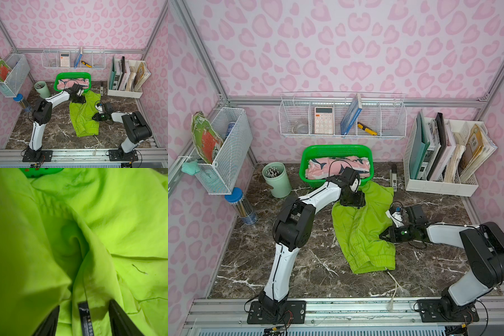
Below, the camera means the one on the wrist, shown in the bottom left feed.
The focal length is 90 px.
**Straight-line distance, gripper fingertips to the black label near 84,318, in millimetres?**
About 11 mm.

